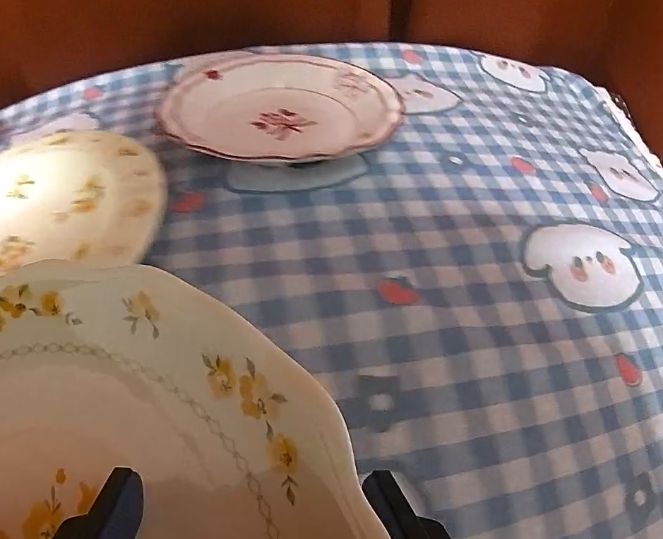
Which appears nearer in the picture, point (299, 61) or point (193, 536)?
point (193, 536)

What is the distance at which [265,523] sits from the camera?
0.313 feet

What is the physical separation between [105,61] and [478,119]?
37.5cm

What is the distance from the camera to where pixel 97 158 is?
0.816ft

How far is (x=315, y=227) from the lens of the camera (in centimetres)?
25.6

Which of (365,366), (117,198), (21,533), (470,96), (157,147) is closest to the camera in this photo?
(21,533)

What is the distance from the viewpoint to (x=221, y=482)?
0.339ft

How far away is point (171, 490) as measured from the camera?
0.338ft

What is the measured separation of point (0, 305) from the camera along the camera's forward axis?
11.6cm

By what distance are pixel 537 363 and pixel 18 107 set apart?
52.4 centimetres

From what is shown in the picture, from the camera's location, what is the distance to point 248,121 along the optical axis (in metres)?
0.320

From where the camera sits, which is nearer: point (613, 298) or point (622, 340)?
point (622, 340)

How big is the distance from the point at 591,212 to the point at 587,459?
0.207m

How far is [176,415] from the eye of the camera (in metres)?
0.114

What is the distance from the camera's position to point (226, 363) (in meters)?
0.110

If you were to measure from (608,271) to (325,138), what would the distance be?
0.729 ft

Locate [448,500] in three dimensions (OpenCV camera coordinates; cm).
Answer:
(5.3, 9.3, 16.1)

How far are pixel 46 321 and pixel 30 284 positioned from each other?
0.014 metres

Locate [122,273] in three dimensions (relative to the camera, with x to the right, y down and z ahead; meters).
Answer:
(-0.061, -0.001, 0.119)

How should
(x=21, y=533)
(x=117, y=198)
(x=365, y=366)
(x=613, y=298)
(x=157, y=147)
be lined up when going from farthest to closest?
(x=157, y=147) → (x=613, y=298) → (x=117, y=198) → (x=365, y=366) → (x=21, y=533)

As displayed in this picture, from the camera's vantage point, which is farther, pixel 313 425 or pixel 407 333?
pixel 407 333

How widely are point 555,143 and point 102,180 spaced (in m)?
0.387

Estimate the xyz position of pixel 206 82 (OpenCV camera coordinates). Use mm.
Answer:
(-93, -159, 327)
